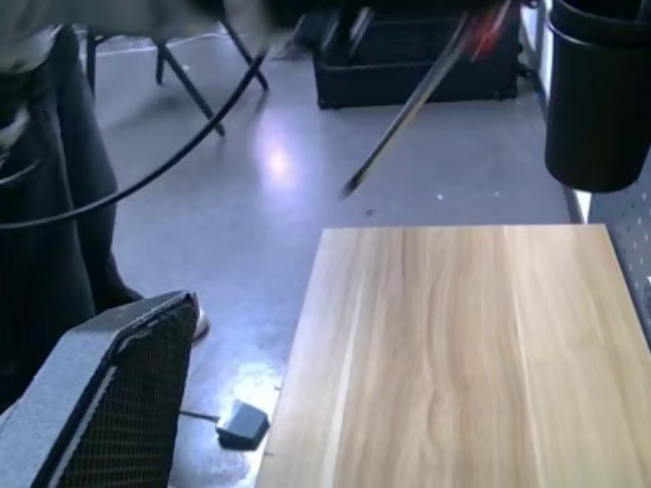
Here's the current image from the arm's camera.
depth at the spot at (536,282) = 57.3 centimetres
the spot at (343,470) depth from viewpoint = 43.3 centimetres
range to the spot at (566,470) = 41.0 centimetres
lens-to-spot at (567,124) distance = 39.7 centimetres
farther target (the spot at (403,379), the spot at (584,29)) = the spot at (403,379)
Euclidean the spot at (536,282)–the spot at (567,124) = 21.0 centimetres
